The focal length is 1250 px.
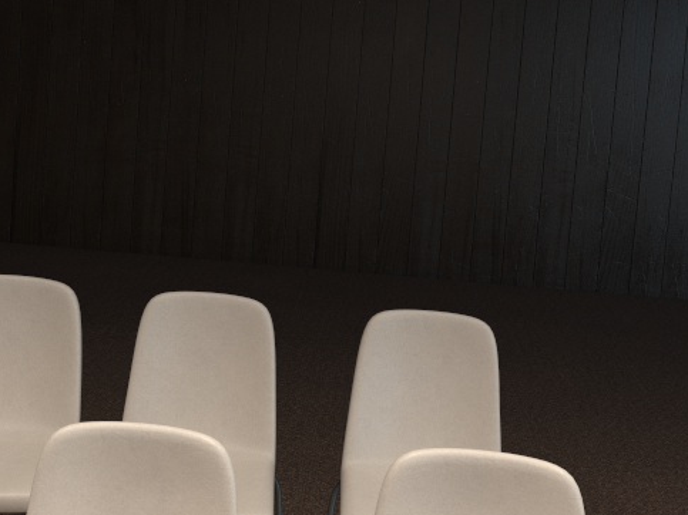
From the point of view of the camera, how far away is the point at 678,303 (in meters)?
8.54

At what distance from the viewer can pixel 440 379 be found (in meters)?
3.56

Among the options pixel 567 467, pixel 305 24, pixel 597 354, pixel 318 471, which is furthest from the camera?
pixel 305 24

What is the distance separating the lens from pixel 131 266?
822 cm

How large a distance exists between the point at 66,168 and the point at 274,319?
7.62ft

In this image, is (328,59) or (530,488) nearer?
(530,488)

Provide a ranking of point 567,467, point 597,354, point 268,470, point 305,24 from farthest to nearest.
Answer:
point 305,24
point 597,354
point 567,467
point 268,470

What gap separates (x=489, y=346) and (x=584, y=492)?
1.56 metres

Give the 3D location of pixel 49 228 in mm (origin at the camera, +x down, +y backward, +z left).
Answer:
(-201, -8645, 2065)

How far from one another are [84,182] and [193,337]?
17.4 feet

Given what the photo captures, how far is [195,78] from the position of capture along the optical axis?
845cm

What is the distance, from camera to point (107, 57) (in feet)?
27.7

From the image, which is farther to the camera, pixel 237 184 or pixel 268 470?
pixel 237 184

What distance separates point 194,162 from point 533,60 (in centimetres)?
240

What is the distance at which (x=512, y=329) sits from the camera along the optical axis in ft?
24.2

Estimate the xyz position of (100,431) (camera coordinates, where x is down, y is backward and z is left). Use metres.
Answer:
(0.33, -2.35, 0.46)

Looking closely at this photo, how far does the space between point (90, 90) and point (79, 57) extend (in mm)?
239

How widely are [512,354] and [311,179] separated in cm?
233

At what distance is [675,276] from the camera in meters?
8.67

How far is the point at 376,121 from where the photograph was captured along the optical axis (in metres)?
8.49

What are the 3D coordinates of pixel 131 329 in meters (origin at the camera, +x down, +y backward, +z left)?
(0.38, -6.62, 1.13)

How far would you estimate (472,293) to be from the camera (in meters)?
8.29

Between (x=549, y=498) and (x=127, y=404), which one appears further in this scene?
(x=127, y=404)
